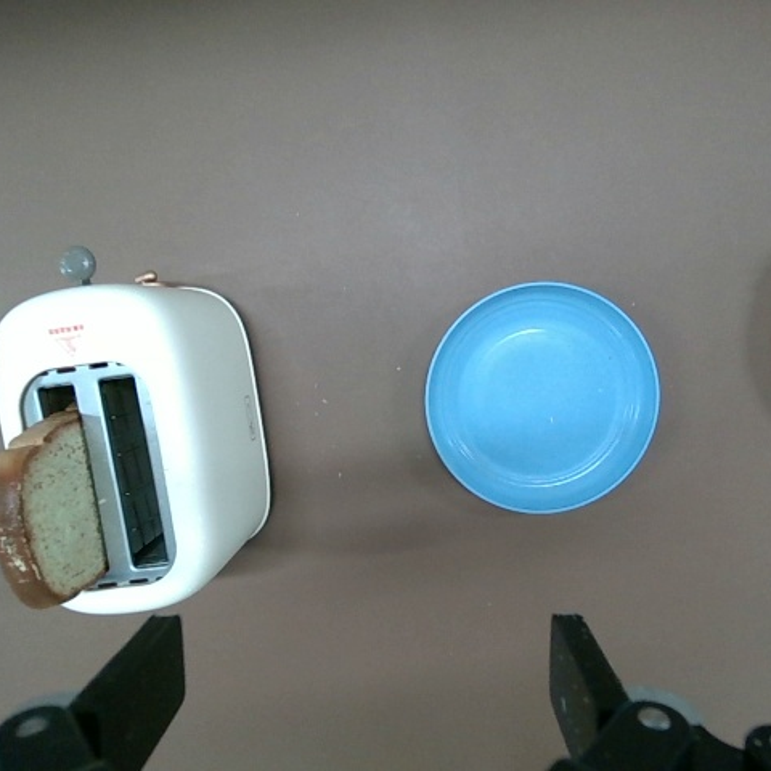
If the toaster near (151,357) were pushed a little toward the right edge of the frame, would it get farther from the centre?
[A] no
[B] yes
A
If y grows downward from the top of the photo, does the bread slice near (40,493) have a smaller y than the toaster near (151,357)?
[A] no
[B] yes
A
If this photo were flipped upside down, would the toaster near (151,357) appear below the bread slice near (40,493)?
[A] yes
[B] no
A
